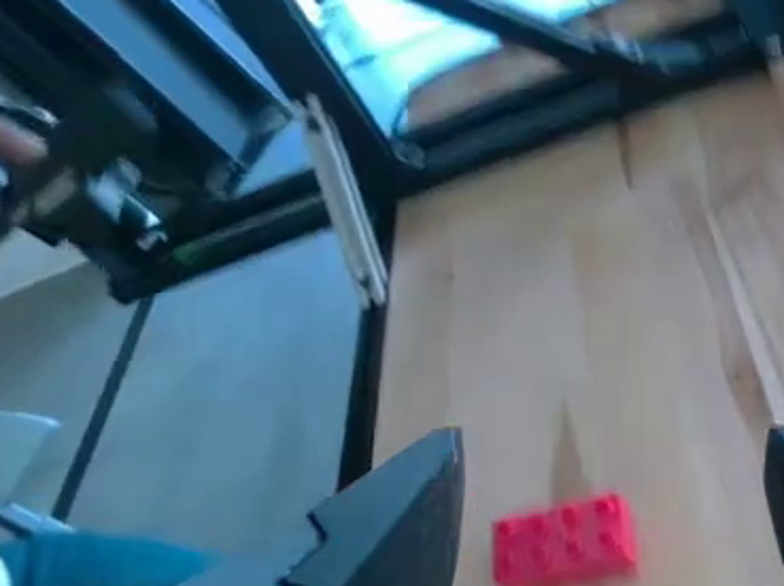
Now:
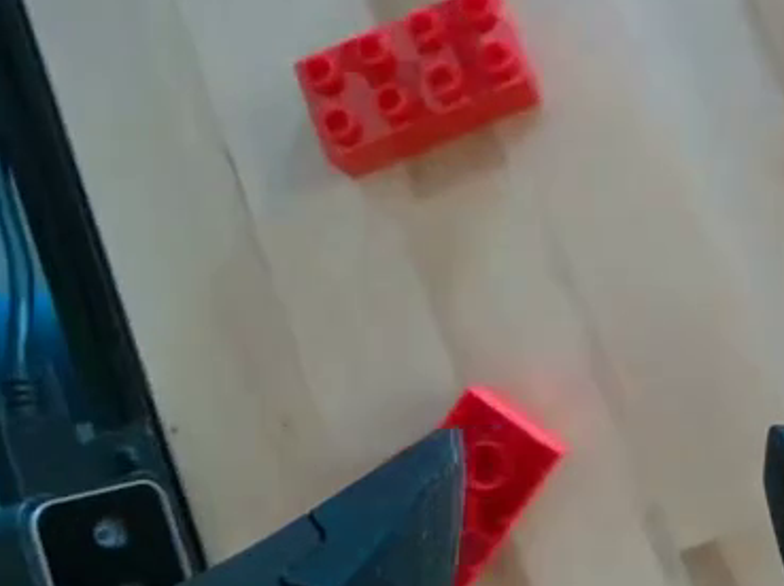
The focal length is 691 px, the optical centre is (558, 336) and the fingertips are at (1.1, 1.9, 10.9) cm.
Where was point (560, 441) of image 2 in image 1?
out of view
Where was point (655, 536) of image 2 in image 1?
out of view
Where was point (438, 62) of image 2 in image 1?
[573, 538]
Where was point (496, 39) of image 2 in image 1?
[610, 530]
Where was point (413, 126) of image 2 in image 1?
[551, 572]
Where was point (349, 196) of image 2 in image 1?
out of view
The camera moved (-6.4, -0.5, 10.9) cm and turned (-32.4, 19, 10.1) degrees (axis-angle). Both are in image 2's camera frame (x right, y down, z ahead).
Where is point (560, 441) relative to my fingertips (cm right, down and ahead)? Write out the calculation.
Same point in image 1: out of view, so can't triangulate
Estimated depth ≈ 20.4 cm
Right of the camera = (x − centre x) × depth ÷ focal length = (560 − 558) × 20.4 ÷ 691 = 0.1 cm
Down from the camera = (y − centre y) × depth ÷ focal length = (441 − 336) × 20.4 ÷ 691 = 3.1 cm
Offset = (right, down, depth) − fingertips = (0.1, 3.1, 20.4) − (1.1, 1.9, 10.9) = (-1.0, 1.2, 9.5) cm
Would the fingertips close on that exact spot? no
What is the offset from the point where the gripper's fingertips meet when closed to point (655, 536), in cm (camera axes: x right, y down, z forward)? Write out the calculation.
Same point in image 1: out of view, so can't triangulate
Estimated depth ≈ 19.9 cm
Right of the camera = (x − centre x) × depth ÷ focal length = (655 − 558) × 19.9 ÷ 691 = 2.8 cm
Down from the camera = (y − centre y) × depth ÷ focal length = (536 − 336) × 19.9 ÷ 691 = 5.8 cm
Offset = (right, down, depth) − fingertips = (2.8, 5.8, 19.9) − (1.1, 1.9, 10.9) = (1.7, 3.9, 9.0) cm
Would the fingertips close on that exact spot? no
